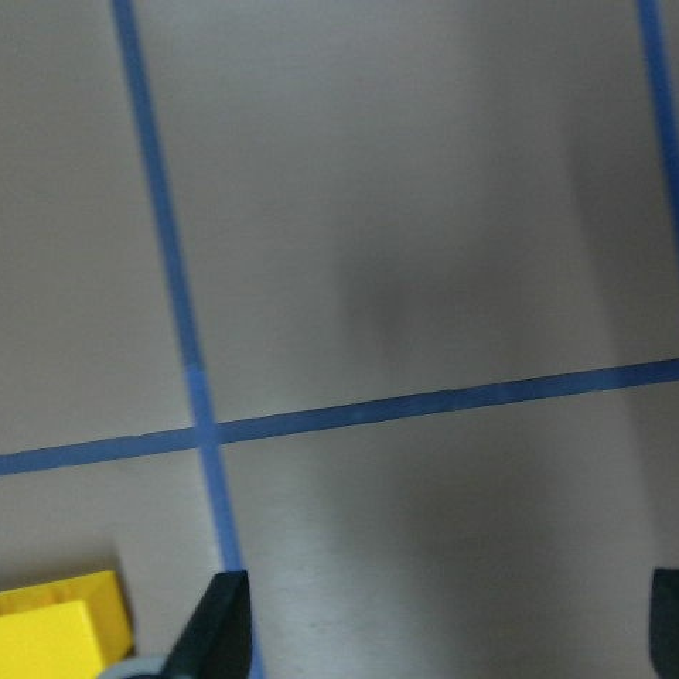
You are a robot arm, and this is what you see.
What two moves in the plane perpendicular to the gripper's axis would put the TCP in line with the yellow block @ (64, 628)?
Left 6.4 inches / down 3.3 inches.
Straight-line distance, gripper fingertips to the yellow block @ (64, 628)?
8.6 inches.
